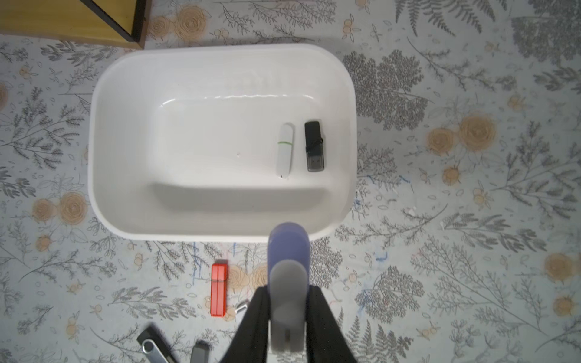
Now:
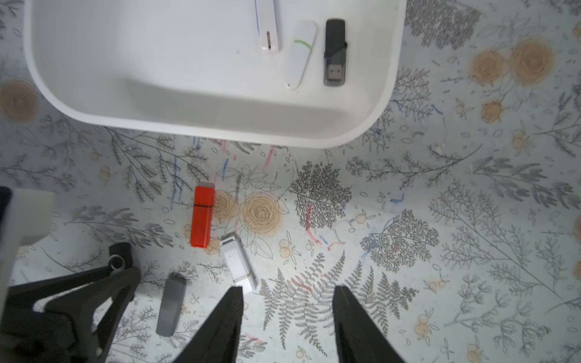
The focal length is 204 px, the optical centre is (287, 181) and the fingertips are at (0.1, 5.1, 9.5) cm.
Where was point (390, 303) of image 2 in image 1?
[389, 353]
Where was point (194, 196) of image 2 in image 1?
[211, 272]
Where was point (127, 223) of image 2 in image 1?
[158, 300]
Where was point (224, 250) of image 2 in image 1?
[239, 317]
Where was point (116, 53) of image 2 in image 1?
[146, 165]
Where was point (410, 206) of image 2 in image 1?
[394, 263]
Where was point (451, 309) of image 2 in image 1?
[445, 354]
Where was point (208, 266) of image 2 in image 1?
[226, 331]
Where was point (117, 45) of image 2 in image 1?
[146, 159]
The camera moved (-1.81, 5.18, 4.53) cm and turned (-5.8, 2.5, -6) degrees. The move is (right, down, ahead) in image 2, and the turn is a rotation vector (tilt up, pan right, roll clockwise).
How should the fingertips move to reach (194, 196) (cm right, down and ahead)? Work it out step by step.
In image 1: (211, 272)
Lens distortion: small, but non-square pixels can throw off triangulation
Estimated depth ≈ 19.6 cm
Right of the camera = (x - centre x) × depth / focal length = (194 - 287) × 19.6 / 204 = -8.9 cm
Down from the camera = (y - centre y) × depth / focal length = (196 - 181) × 19.6 / 204 = 1.4 cm
Offset = (right, down, depth) - fingertips = (-8.9, 1.4, 19.6) - (0.1, 5.1, 9.5) = (-9.0, -3.7, 10.1) cm
Is that point where the fingertips would close? no
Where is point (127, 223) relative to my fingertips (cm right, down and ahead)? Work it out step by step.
In image 1: (158, 300)
Lens distortion: small, but non-square pixels can throw off triangulation
Estimated depth ≈ 20.5 cm
Right of the camera ≈ -16.2 cm
Down from the camera ≈ 4.0 cm
Offset = (right, down, depth) - fingertips = (-16.2, 4.0, 20.5) - (0.1, 5.1, 9.5) = (-16.3, -1.1, 11.0) cm
Is that point where the fingertips would close? no
